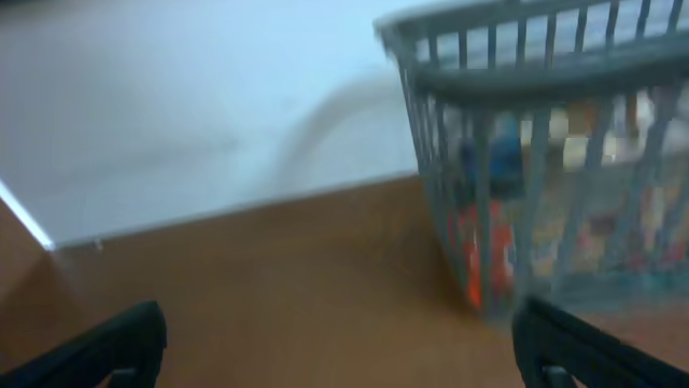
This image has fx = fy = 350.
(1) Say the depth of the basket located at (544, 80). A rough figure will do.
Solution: 178mm
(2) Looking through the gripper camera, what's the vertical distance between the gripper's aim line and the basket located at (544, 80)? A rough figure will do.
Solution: 47mm up
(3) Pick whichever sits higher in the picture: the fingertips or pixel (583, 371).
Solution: the fingertips
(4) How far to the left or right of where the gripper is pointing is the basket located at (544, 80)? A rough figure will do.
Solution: 103mm right
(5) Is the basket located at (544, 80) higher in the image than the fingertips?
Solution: yes
